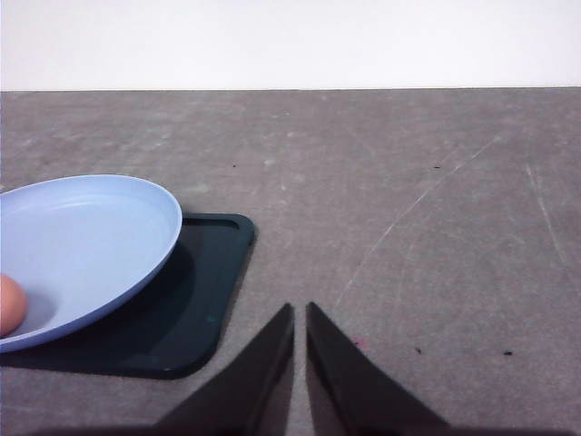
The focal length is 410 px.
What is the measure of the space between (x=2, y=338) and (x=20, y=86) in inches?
26.62

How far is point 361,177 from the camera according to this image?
1.444ft

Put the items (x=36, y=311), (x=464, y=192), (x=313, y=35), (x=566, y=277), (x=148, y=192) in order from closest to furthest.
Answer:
(x=36, y=311), (x=566, y=277), (x=148, y=192), (x=464, y=192), (x=313, y=35)

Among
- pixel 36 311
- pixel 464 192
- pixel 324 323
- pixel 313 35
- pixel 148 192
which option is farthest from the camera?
pixel 313 35

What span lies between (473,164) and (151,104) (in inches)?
19.52

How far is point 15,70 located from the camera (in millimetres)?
740

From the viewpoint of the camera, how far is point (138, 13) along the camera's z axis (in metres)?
0.67

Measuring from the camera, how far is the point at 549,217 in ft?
1.20

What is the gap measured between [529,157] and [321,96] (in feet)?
1.09

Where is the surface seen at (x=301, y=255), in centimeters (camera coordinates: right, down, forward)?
(0.3, 3.2, 33.3)

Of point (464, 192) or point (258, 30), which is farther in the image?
point (258, 30)

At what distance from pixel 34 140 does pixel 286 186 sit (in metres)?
0.37

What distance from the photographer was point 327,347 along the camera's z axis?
9.4 cm

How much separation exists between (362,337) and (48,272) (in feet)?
0.79

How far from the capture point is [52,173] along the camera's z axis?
47.0 cm

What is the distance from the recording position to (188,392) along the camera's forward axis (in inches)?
9.22

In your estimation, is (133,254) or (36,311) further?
(133,254)

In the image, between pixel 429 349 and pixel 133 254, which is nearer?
pixel 429 349

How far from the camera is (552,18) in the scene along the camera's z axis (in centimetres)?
61.7

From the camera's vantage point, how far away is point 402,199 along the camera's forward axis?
40.0cm

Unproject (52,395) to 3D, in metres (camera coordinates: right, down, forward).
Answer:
(-0.140, 0.102, 0.234)

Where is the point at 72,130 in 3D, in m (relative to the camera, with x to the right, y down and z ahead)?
(-0.319, -0.122, 0.582)

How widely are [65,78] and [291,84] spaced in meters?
0.41
